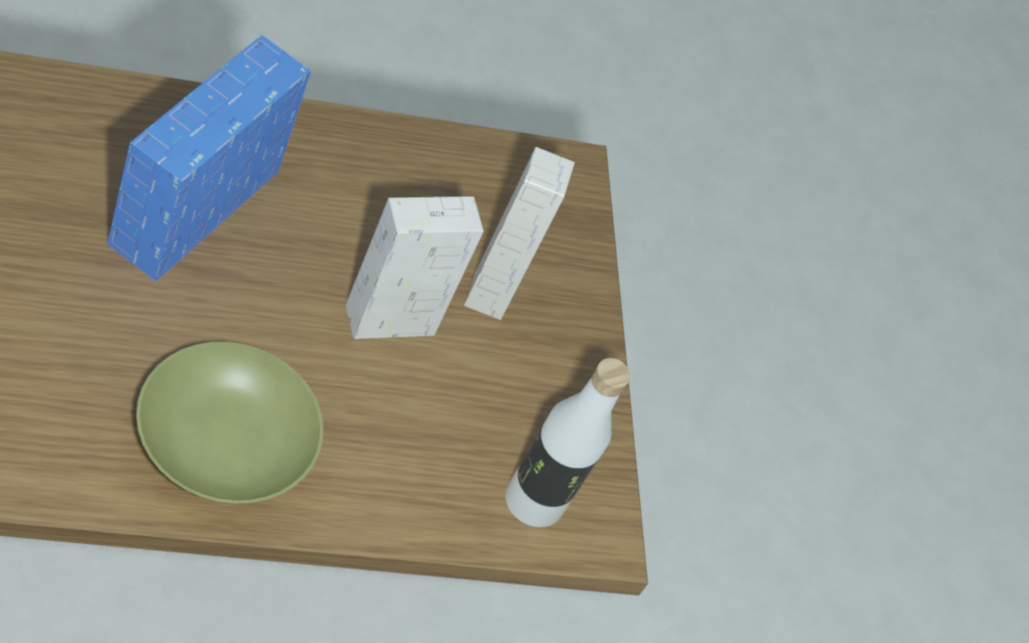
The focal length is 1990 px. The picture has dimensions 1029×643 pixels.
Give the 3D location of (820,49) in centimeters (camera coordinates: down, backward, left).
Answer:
(-47.9, -351.0, -53.9)

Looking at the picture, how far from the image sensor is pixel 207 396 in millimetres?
1873

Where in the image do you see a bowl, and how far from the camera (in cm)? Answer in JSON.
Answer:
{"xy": [230, 422], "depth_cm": 186.4}

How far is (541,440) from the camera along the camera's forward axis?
1.822 meters

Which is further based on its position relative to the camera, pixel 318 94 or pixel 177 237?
pixel 318 94

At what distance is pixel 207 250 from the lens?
1.971 m

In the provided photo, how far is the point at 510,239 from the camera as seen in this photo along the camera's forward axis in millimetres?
1930

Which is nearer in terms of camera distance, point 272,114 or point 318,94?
point 272,114

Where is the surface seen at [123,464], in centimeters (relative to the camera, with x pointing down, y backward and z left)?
(13.0, -181.1, 35.6)

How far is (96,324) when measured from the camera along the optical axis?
188.6 cm

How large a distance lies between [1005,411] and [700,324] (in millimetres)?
517

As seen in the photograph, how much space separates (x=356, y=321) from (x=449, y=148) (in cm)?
27.8

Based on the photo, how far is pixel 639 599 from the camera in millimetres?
2768

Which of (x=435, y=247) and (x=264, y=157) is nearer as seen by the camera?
(x=435, y=247)

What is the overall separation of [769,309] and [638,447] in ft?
1.228

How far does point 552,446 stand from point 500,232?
23.8 centimetres

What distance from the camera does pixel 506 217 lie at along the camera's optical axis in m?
1.907

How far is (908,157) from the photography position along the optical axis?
134.75 inches

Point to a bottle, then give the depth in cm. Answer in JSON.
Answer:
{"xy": [567, 448], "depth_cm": 179.4}
